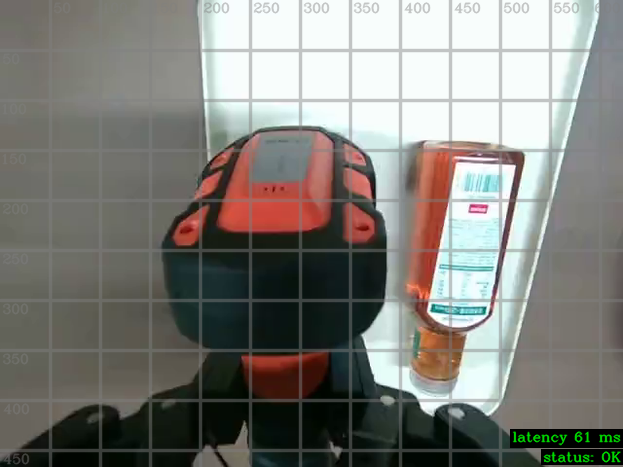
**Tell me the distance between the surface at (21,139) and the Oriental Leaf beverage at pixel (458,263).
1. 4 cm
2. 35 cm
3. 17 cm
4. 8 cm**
2.

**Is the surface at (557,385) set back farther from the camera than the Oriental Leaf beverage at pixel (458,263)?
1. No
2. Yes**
2.

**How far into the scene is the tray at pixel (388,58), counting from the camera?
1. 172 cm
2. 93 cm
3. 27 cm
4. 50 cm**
3.

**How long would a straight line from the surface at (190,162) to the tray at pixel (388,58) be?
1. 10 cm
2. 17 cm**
2.

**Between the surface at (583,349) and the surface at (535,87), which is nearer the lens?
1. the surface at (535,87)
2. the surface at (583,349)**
1.

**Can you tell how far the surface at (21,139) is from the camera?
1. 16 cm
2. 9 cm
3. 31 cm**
3.

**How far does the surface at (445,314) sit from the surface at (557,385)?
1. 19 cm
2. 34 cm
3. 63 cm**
1.

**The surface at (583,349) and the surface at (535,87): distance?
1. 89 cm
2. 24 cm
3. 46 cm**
2.

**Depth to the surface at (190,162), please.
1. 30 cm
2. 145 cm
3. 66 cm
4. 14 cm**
1.

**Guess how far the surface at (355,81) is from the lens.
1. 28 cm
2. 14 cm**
1.

